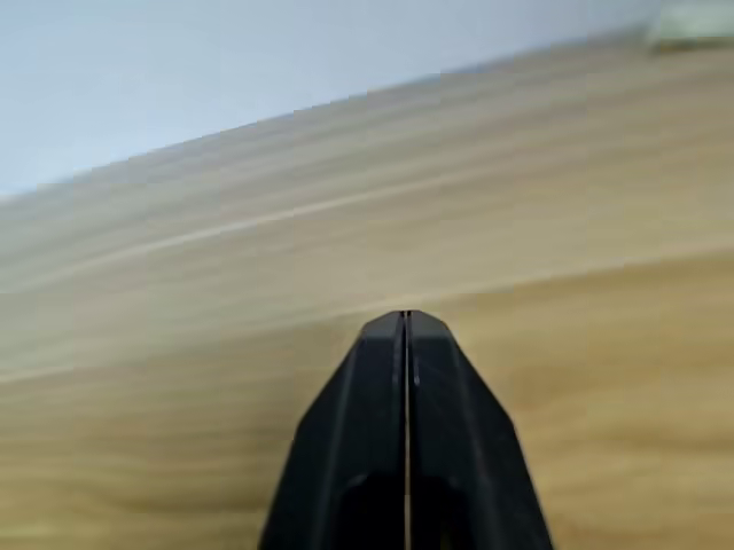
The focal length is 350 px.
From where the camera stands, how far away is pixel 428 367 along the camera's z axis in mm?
67

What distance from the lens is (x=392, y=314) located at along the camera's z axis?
0.091 meters

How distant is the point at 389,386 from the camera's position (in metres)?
0.066

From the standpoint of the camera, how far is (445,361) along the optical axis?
6.8 centimetres
